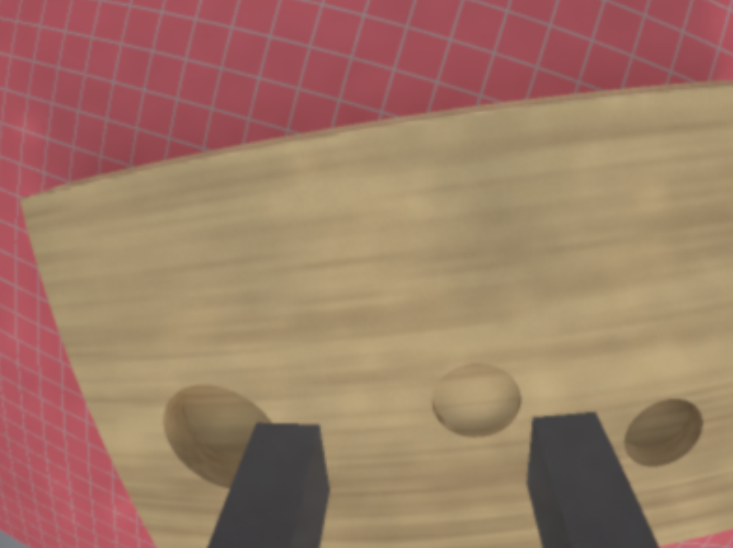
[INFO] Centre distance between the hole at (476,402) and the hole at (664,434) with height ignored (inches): 2 inches
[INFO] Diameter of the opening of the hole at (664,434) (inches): 1 inch
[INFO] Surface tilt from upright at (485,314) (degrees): 90°
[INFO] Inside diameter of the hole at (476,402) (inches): 1 inch
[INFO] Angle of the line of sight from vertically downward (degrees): 22°
